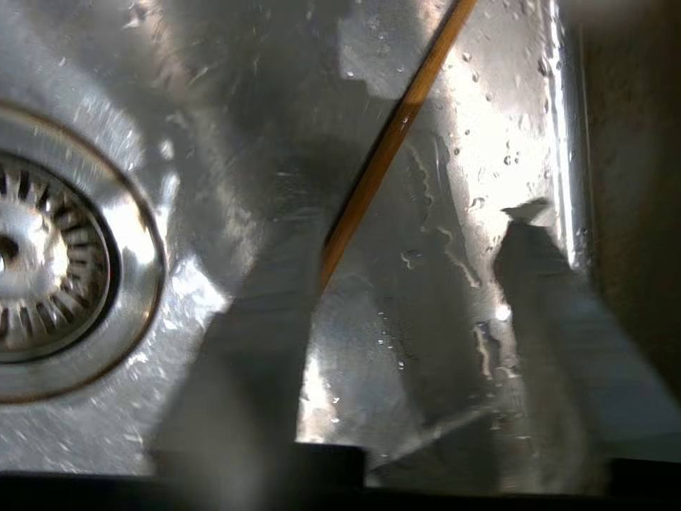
Checking: how far is the chopstick @ (395, 135) from my camera right now?
19.1 centimetres
Compared with the surface at (474, 387), is the surface at (516, 26) closer to the camera? True or false?
True
In the actual world, the chopstick @ (395, 135) is how far from the surface at (185, 78)?
8.5 centimetres
Using depth, how far is the surface at (559, 187) from the surface at (46, 23)?
21.3 centimetres
How far back from the lens is the surface at (155, 257)?
19.2 centimetres
Say the depth of the surface at (46, 23).
16.3 centimetres
